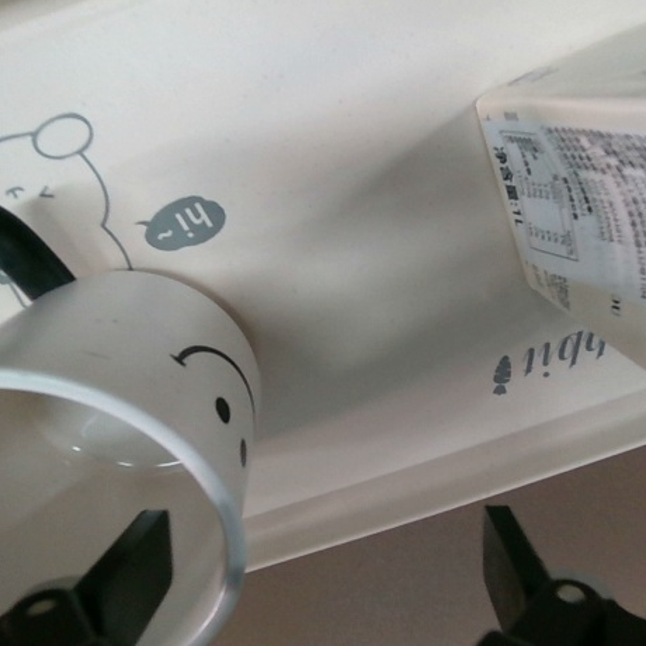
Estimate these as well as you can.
Operator: How far must you still advance to be level with the cup @ (17,445)? Round it.
Robot: 2 centimetres
Operator: gripper to the cup @ (17,445): go left or go right?
Robot: left
